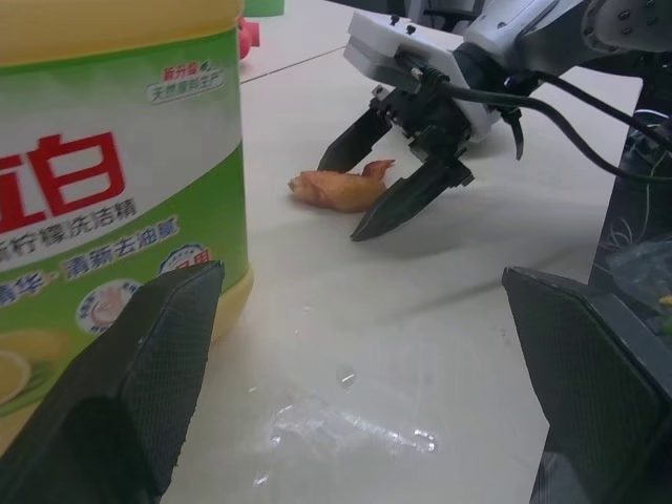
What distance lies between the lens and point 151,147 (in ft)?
0.378

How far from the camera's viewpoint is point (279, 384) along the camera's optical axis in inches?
7.84

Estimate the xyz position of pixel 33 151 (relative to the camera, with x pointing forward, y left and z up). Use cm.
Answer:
(9.3, 6.9, 2.3)

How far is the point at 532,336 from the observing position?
0.288 ft

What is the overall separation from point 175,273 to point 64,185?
44 mm

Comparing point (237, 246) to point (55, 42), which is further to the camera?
point (237, 246)

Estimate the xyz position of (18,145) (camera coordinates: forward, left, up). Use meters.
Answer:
(0.091, 0.070, 0.024)

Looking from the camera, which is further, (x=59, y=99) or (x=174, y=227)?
(x=174, y=227)

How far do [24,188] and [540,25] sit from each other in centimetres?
29.2

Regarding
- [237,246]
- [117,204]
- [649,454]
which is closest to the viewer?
[649,454]

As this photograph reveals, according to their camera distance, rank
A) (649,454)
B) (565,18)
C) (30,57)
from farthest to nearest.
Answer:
(565,18)
(30,57)
(649,454)

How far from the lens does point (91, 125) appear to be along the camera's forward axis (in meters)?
0.100

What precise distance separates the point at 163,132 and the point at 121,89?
1.7 cm

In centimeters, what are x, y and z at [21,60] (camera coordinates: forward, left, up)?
(8.2, 6.3, 3.9)

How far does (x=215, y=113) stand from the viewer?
12.7 centimetres

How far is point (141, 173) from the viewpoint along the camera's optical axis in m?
0.116

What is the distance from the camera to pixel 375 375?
208 millimetres

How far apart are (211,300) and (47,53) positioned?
62 mm

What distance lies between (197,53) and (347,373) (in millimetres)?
155

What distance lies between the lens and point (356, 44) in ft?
0.792

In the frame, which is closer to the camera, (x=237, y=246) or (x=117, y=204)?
(x=117, y=204)

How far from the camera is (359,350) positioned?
21.8 centimetres

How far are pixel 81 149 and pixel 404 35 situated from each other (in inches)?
7.47
